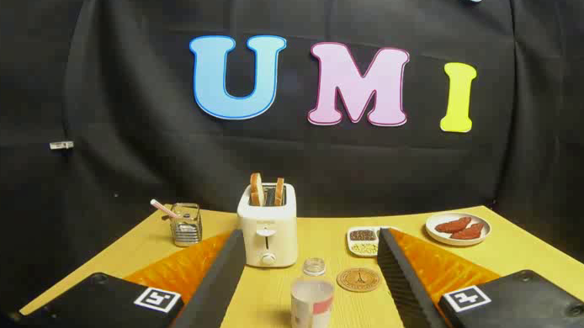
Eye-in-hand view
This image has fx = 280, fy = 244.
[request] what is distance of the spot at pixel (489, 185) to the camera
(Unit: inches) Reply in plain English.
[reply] The camera is separated from the spot at pixel (489, 185) by 40.2 inches.
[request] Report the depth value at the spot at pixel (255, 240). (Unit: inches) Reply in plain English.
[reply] In camera coordinates, the spot at pixel (255, 240) has a depth of 20.8 inches.
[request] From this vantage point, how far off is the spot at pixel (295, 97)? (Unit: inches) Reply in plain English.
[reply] The distance between the camera and the spot at pixel (295, 97) comes out to 32.9 inches.
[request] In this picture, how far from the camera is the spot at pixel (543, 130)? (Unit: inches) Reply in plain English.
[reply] From the viewpoint of this photo, the spot at pixel (543, 130) is 32.9 inches away.
